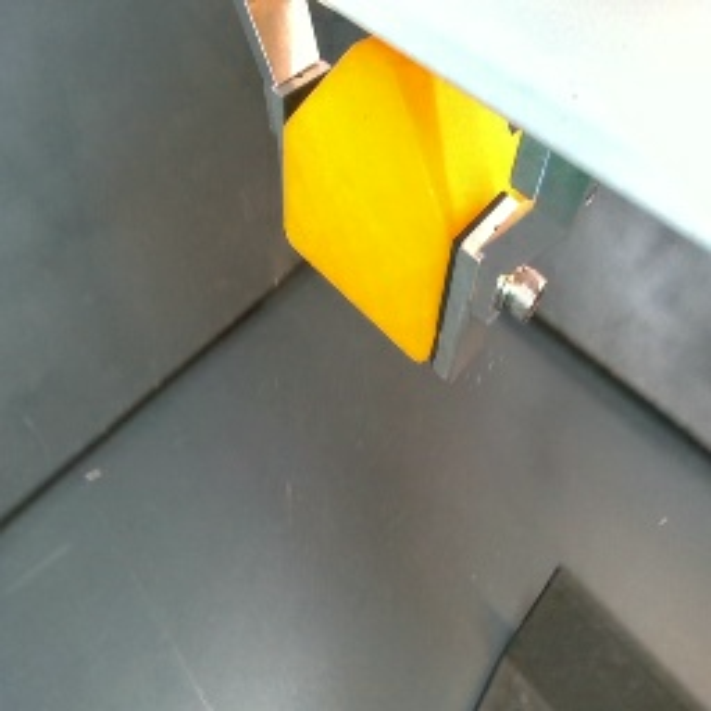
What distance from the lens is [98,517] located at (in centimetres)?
22.5

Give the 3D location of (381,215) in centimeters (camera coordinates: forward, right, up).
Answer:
(12.8, 1.0, 3.1)

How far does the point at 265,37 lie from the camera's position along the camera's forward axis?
137 mm

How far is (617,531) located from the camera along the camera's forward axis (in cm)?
22.8

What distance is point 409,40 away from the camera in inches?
3.18

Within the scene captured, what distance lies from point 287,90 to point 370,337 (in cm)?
15.7

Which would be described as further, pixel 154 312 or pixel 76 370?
pixel 154 312

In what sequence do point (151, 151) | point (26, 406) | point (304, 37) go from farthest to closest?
point (151, 151), point (26, 406), point (304, 37)

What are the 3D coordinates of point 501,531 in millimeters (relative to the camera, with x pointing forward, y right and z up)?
(227, 81, -68)

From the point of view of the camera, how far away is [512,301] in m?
0.112

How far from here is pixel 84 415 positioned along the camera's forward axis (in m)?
0.234

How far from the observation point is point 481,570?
0.217 metres

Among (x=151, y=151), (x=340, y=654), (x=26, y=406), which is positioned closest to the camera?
(x=340, y=654)

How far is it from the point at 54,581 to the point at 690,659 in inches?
11.94

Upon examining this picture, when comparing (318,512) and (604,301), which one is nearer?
(318,512)

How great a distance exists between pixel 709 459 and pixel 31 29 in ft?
1.331

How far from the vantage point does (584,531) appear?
22.8 centimetres

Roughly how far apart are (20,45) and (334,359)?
20.3cm

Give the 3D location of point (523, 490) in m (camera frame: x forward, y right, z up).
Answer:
(0.238, 0.097, -0.054)

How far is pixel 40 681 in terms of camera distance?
0.190m

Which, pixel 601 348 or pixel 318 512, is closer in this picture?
pixel 318 512

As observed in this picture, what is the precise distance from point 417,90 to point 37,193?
20.7 centimetres

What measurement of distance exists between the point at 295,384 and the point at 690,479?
23.0 cm
